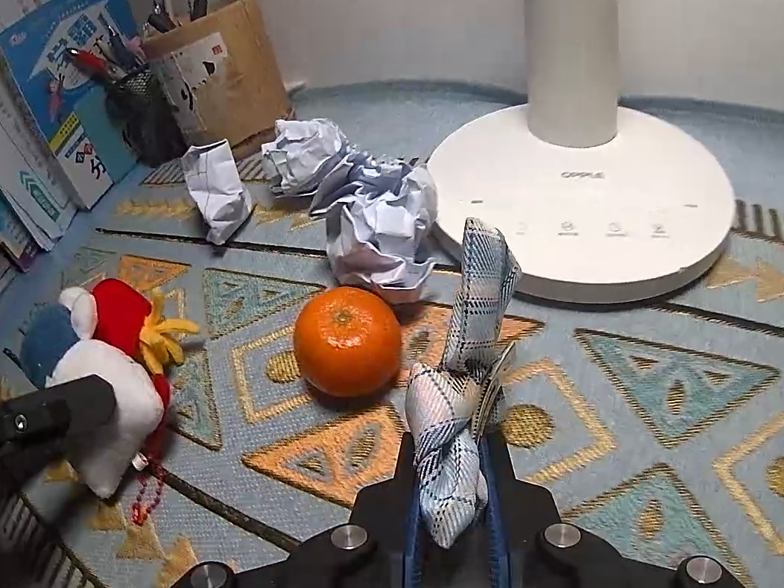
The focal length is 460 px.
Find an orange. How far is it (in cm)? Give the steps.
Location: (349, 341)
Edges: (347, 285), (347, 399)
Span in pixels = 399 − 285 = 114 px
Physical span ≈ 4.1 cm
Depth = focal length × physical span ÷ span in pixels = 460 × 4.1 ÷ 114 = 16.5 cm
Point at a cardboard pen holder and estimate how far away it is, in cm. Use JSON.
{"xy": [226, 69], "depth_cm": 26.0}
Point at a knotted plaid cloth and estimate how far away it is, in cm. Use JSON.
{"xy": [457, 420], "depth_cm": 10.6}
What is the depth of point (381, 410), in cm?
16.7
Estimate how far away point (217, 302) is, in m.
0.22
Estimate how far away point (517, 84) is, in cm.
28.5
